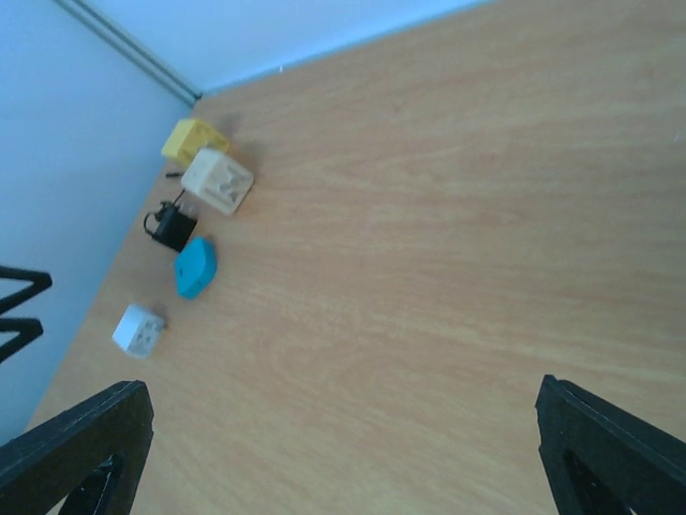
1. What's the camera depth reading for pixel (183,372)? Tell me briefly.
17.0 inches from the camera.
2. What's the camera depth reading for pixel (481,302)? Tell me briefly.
10.6 inches from the camera.
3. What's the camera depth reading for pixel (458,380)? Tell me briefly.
10.1 inches from the camera.
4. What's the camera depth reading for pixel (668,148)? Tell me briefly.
9.4 inches from the camera.
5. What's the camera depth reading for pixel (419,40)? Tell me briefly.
16.9 inches from the camera.
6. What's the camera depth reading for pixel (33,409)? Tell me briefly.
27.0 inches from the camera.
